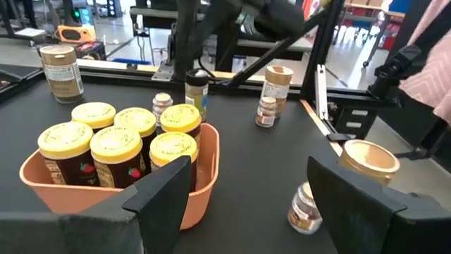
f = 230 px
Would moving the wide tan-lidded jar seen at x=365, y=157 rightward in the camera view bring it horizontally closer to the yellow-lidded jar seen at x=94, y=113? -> No.
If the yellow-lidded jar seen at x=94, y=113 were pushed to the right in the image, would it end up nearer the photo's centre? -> Yes.
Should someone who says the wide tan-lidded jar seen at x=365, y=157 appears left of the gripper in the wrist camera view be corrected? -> Yes.
